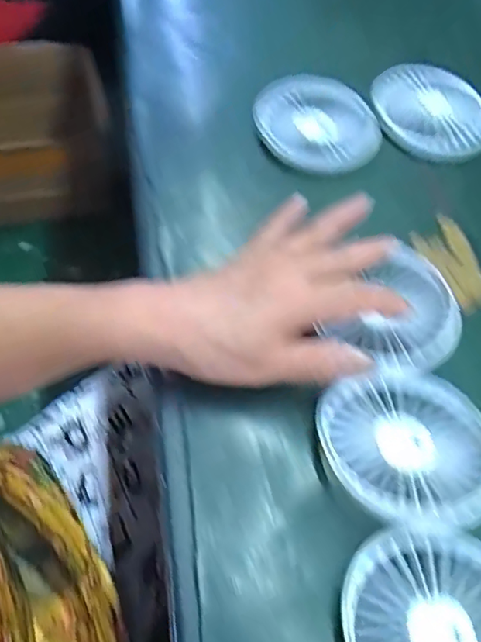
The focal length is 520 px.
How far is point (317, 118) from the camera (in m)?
0.403
